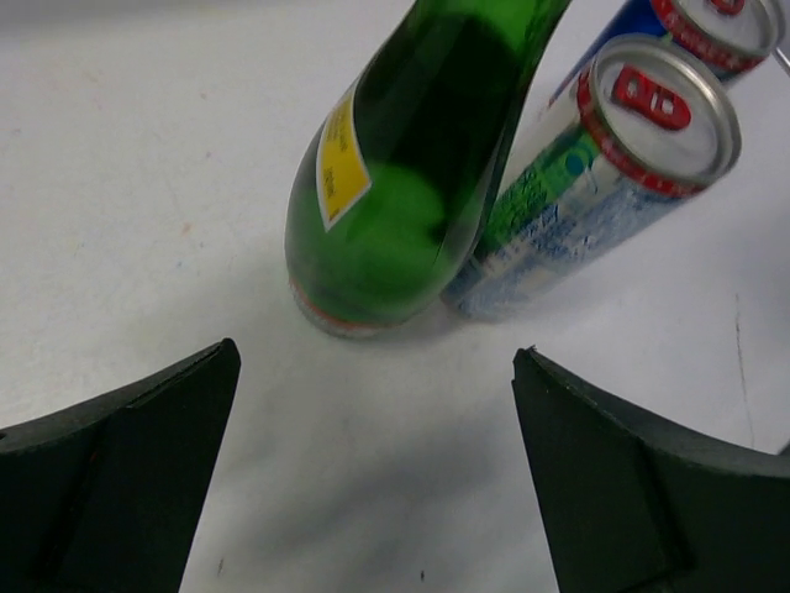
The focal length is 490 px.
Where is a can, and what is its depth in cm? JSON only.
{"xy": [637, 136], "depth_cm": 13.4}
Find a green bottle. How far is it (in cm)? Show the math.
Position in the image: (396, 185)
Edges: (327, 117), (498, 186)
Size in pixels = √((498 − 327)² + (186 − 117)²) = 184 px
Actual size ≈ 5.1 cm
Depth = focal length × actual size ÷ size in pixels = 490 × 5.1 ÷ 184 = 13.6 cm
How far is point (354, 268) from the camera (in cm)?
15.4
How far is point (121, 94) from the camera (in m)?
0.24
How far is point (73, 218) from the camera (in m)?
0.21
